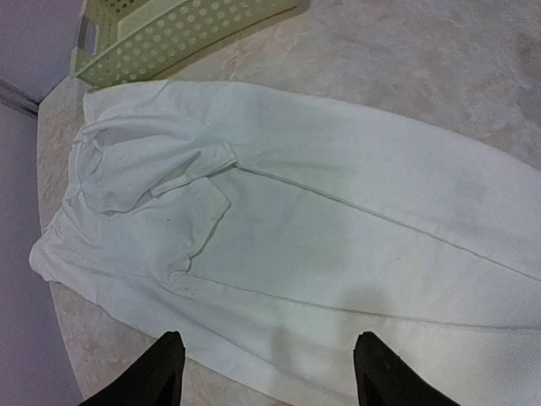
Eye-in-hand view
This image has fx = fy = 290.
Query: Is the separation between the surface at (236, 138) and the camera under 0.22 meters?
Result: no
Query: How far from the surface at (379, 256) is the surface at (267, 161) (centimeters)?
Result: 12.8 centimeters
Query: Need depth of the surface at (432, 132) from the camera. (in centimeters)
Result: 22.9 centimeters
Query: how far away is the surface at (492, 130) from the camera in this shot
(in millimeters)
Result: 213 millimeters
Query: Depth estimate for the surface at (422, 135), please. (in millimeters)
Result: 230 millimeters
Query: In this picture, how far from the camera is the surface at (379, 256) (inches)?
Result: 8.6 inches
